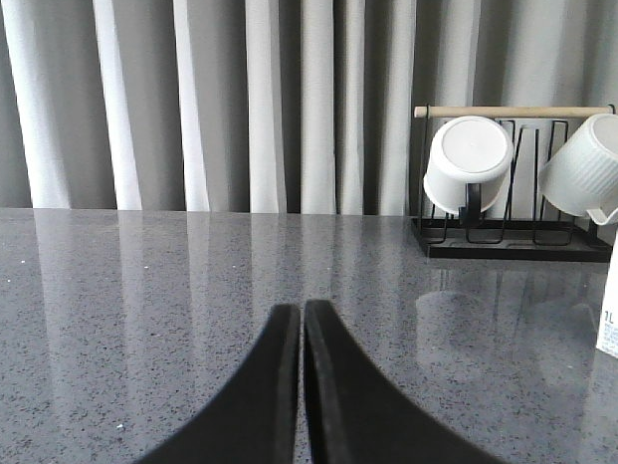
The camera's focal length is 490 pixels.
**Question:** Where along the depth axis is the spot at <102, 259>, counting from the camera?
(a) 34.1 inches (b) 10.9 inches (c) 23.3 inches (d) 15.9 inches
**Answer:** (c)

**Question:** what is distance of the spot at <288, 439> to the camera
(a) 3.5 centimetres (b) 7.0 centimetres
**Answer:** (b)

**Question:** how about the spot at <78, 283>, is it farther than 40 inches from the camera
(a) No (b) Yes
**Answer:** (a)

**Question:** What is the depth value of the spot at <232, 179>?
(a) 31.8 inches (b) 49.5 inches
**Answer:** (a)

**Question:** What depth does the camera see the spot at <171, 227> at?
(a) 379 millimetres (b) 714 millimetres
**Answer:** (b)

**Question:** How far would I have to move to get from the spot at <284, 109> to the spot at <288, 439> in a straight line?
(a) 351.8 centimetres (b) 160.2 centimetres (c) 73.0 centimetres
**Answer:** (c)

